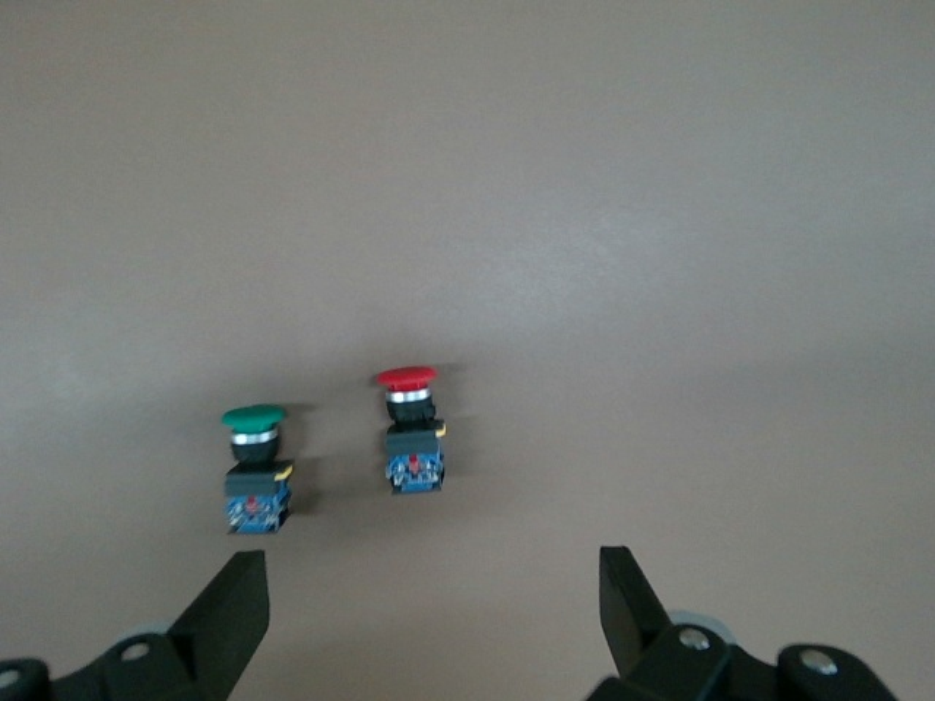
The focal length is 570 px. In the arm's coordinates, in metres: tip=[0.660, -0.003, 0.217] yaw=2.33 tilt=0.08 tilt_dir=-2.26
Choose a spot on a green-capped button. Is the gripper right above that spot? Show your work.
Green-capped button: at (249, 419)
Going straight down, the gripper lands at: (455, 426)
Gap right in the picture ~ -0.129 m
Gap up in the picture ~ 0.012 m
Picture right, in the arm's axes = (cos(yaw), sin(yaw)) = (cos(2.33), sin(2.33)) = (-0.688, 0.725)
Picture up, in the arm's axes = (-sin(yaw), cos(yaw)) = (-0.725, -0.688)
Move = gap right * picture right + gap up * picture up = -0.129 * (-0.688, 0.725) + 0.012 * (-0.725, -0.688) = (0.080, -0.102) m
Target = tip + move = (0.660, -0.003) + (0.080, -0.102) = (0.740, -0.105) m
Length of the move = sqrt(0.080**2 + (-0.102)**2) = 0.130 m
Lined up (within 0.02 m)? 0.130 >= 0.02, so no
